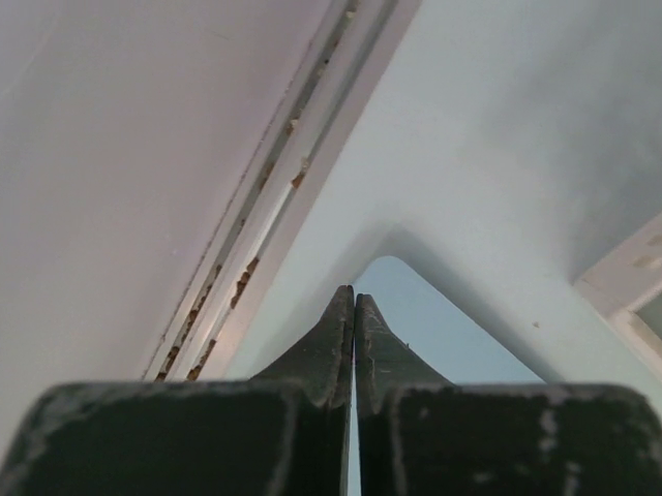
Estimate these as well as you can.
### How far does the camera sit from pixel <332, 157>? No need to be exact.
Roughly 270 millimetres.

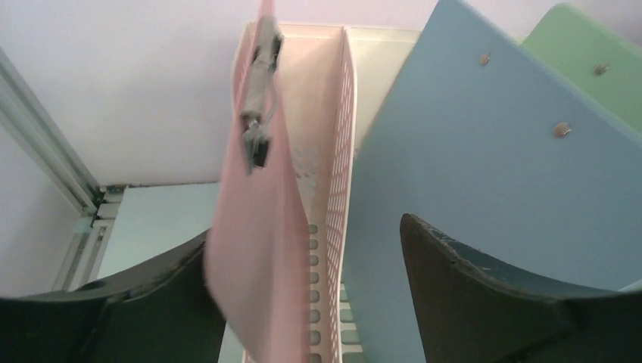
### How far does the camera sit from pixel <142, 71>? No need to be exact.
Roughly 362 millimetres.

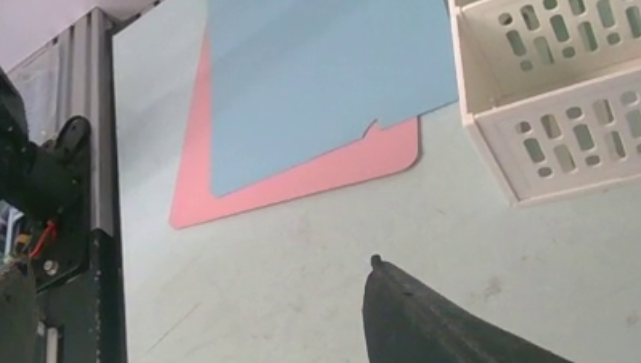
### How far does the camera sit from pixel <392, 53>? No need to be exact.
Roughly 551 millimetres.

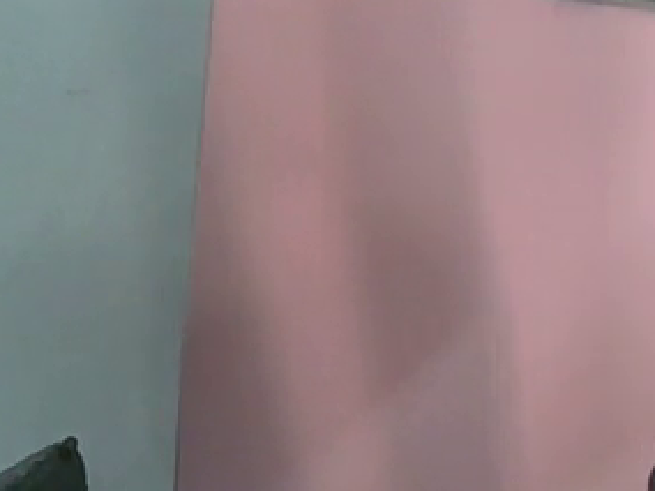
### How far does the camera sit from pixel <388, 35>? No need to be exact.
Roughly 144 millimetres.

